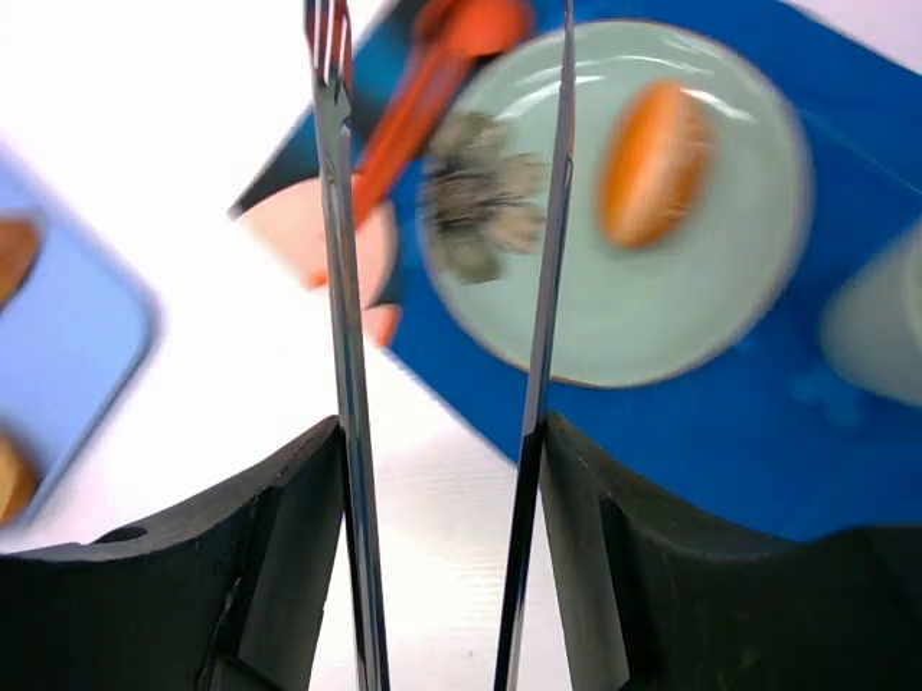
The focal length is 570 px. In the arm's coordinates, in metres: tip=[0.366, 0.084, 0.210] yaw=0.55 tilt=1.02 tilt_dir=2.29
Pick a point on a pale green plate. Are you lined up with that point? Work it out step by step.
Pale green plate: pixel (721, 288)
Going straight down, the gripper lands at: (541, 420)
Offset right in the picture ~ 0.095 m
Offset up in the picture ~ 0.066 m
Picture right, in the arm's axes = (cos(yaw), sin(yaw)) = (cos(0.55), sin(0.55)) = (0.853, 0.523)
Picture up, in the arm's axes = (-sin(yaw), cos(yaw)) = (-0.523, 0.853)
Move = offset right * picture right + offset up * picture up = 0.095 * (0.853, 0.523) + 0.066 * (-0.523, 0.853) = (0.047, 0.106) m
Goal = tip + move = (0.366, 0.084) + (0.047, 0.106) = (0.413, 0.190) m
Distance to move = sqrt(0.047**2 + 0.106**2) = 0.116 m
Lined up (within 0.02 m)? 0.116 >= 0.02, so no
